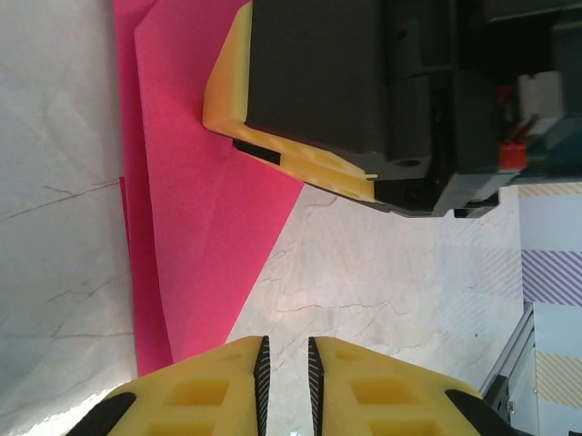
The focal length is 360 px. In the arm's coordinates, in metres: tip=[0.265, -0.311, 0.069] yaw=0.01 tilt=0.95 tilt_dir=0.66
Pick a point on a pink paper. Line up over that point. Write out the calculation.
Pink paper: at (221, 204)
Where the gripper would land: (182, 324)
Gap right in the picture ≈ 0.014 m
Gap up in the picture ≈ 0.043 m
Picture right, in the arm's axes = (cos(yaw), sin(yaw)) = (cos(0.01), sin(0.01)) = (1.000, 0.010)
Picture up, in the arm's axes = (-sin(yaw), cos(yaw)) = (-0.010, 1.000)
Move = gap right · picture right + gap up · picture up = 0.014 · (1.000, 0.010) + 0.043 · (-0.010, 1.000) = (0.014, 0.043) m
New position = tip + move = (0.265, -0.311) + (0.014, 0.043) = (0.279, -0.268) m
Distance to move = √(0.014² + 0.043²) = 0.045 m
Already lined up (within 0.02 m)? 0.045 ≥ 0.02, so no
